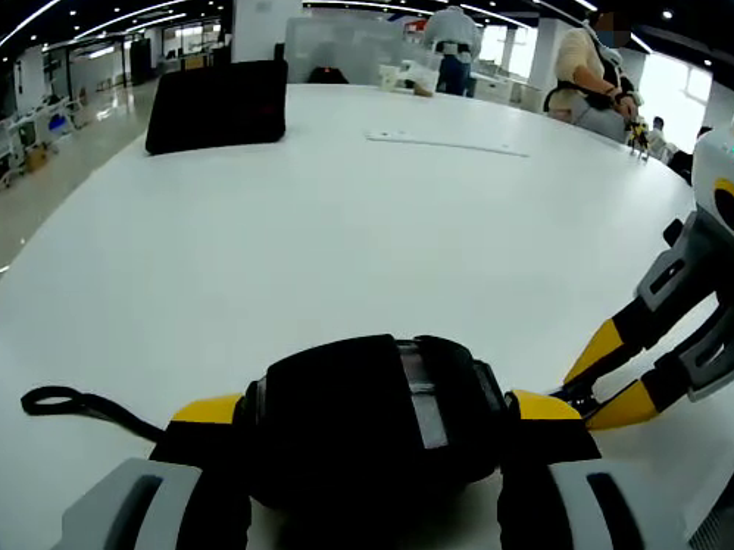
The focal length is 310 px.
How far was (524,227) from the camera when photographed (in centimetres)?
30.3

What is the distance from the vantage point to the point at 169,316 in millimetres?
181

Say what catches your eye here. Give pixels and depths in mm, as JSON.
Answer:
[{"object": "black tape measure case", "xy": [364, 427], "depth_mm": 64}]

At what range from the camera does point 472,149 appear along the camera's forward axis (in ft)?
1.577

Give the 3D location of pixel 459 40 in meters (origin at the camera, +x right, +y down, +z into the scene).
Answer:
(0.784, -2.028, 2.051)

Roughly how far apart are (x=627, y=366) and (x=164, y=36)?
6471 millimetres

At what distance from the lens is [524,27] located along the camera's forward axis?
3986 mm

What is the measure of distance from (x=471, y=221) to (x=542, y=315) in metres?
0.128

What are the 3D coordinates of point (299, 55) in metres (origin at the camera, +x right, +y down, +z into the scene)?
(-0.250, -0.759, 0.872)

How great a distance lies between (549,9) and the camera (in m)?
3.267

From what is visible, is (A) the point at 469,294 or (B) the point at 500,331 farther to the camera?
(A) the point at 469,294

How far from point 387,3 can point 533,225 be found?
20.927 feet

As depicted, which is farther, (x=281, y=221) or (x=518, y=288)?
(x=281, y=221)

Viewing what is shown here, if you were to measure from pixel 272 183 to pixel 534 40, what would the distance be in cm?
651.2

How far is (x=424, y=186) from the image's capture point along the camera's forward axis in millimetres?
348

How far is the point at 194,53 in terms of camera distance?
367.2cm

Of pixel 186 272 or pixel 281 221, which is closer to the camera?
pixel 186 272

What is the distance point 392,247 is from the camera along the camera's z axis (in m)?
0.256
